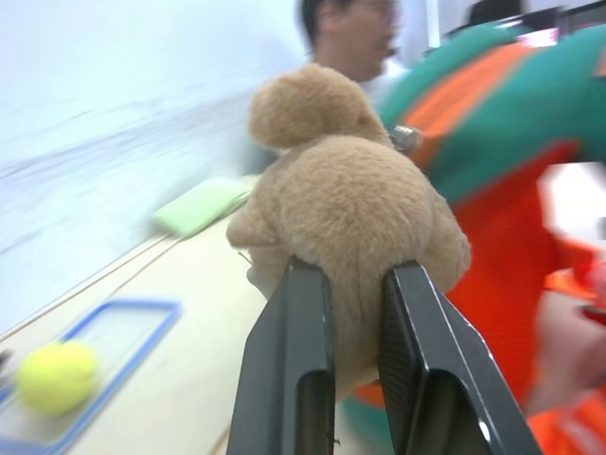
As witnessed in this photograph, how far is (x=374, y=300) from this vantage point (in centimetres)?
8.0

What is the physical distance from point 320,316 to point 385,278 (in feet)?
0.068

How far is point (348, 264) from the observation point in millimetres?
79

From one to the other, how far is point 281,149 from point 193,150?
715 millimetres

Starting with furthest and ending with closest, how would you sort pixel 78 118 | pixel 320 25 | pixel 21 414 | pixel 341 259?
pixel 320 25 → pixel 78 118 → pixel 21 414 → pixel 341 259

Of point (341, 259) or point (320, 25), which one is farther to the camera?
point (320, 25)

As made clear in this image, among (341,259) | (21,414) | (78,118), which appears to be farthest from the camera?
(78,118)

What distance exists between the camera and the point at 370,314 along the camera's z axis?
0.080m

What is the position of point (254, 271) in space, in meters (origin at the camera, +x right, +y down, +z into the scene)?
(-0.013, 0.012, 0.102)

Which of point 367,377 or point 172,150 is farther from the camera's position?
point 172,150

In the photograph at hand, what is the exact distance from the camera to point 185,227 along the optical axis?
0.738m

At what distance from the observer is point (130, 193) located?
66.3cm

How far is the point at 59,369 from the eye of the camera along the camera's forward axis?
35.6 centimetres

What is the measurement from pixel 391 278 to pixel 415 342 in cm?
1.6

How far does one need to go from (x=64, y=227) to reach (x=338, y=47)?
26.11 inches

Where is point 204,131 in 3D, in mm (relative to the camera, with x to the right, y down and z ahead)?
(-210, -208, 793)

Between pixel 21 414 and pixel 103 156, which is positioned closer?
pixel 21 414

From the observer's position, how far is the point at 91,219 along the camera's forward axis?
1.992 feet

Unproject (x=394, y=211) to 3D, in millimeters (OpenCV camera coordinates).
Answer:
(20, -4, 83)

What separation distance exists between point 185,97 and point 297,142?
2.387 ft

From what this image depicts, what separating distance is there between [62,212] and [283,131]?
58.9 cm

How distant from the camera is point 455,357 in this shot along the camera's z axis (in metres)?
0.061

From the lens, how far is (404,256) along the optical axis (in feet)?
0.268
